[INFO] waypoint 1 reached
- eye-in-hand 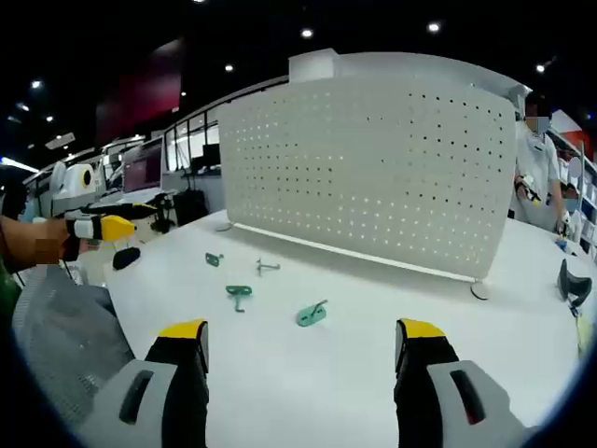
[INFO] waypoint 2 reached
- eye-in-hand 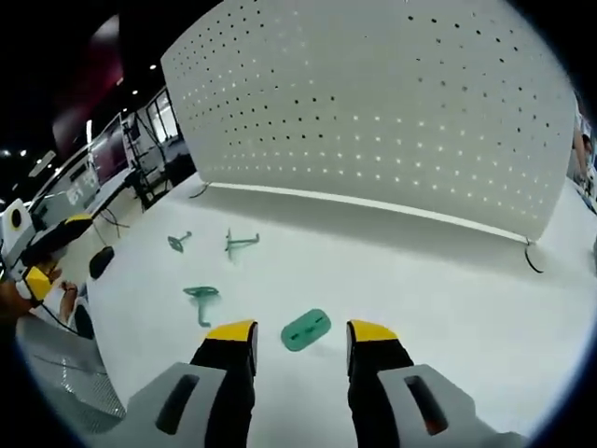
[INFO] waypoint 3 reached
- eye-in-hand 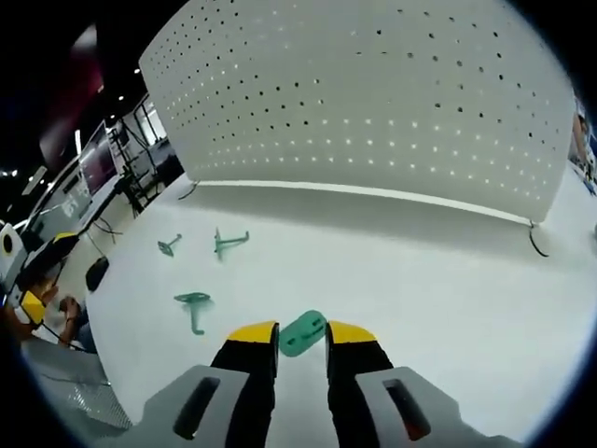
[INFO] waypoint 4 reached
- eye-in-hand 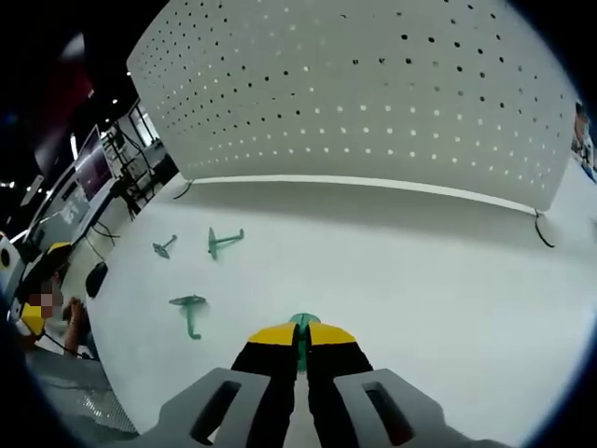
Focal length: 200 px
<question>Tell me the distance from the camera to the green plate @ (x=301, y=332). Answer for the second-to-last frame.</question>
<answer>From where the picture was taken, the green plate @ (x=301, y=332) is about 14.0 centimeters away.</answer>
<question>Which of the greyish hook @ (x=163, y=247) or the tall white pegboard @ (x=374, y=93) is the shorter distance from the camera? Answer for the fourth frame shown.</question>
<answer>Of the greyish hook @ (x=163, y=247) and the tall white pegboard @ (x=374, y=93), the lower depth value goes to the tall white pegboard.</answer>
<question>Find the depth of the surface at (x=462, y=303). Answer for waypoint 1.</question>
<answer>The depth of the surface at (x=462, y=303) is 24.2 centimeters.</answer>
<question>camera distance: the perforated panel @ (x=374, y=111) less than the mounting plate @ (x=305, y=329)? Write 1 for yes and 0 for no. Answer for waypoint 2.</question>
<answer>0</answer>
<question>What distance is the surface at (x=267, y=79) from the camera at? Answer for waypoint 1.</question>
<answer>Along the camera's viewing axis, the surface at (x=267, y=79) is 312.4 centimeters out.</answer>
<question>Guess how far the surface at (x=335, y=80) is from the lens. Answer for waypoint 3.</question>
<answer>Measured from the camera, the surface at (x=335, y=80) is 16.2 centimeters away.</answer>
